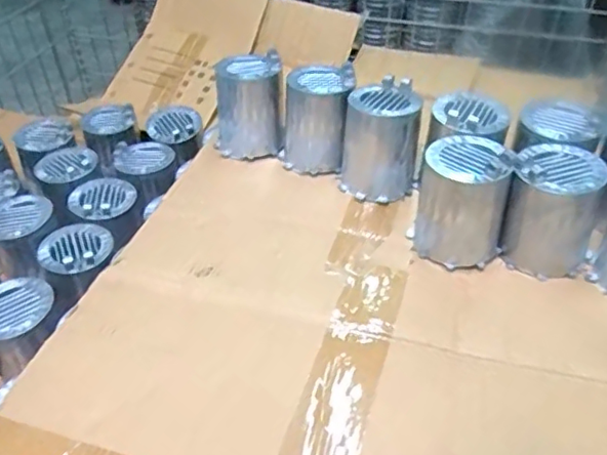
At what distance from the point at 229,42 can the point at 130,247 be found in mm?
623

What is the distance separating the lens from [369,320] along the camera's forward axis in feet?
1.89

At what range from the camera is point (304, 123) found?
739 mm

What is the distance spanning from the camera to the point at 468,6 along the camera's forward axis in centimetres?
144.6

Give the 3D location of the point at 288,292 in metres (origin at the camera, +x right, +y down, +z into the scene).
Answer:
(-0.016, 0.067, 0.610)

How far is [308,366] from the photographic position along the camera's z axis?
0.54m

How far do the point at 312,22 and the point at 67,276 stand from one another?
701 mm

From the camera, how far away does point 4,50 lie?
3.890ft

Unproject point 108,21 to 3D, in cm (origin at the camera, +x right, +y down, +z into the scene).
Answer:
(-45.8, -48.4, 136.8)

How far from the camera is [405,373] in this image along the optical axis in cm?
53.8

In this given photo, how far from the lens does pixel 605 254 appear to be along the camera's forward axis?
609 millimetres

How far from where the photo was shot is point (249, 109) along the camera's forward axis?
75.3cm

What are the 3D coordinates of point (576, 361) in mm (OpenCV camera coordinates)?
(250, 122, 549)

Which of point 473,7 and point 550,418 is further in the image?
point 473,7

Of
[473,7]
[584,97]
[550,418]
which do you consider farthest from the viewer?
[473,7]

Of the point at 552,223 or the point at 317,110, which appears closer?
the point at 552,223

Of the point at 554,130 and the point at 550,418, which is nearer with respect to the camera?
the point at 550,418

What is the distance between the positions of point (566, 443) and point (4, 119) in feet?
3.63

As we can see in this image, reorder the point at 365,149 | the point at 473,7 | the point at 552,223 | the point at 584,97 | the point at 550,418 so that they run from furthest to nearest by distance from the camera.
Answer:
1. the point at 473,7
2. the point at 584,97
3. the point at 365,149
4. the point at 552,223
5. the point at 550,418

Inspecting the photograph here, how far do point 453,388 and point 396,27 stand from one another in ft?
3.87

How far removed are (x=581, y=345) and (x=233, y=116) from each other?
485 millimetres

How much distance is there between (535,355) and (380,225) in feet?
0.73

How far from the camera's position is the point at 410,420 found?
50.2cm
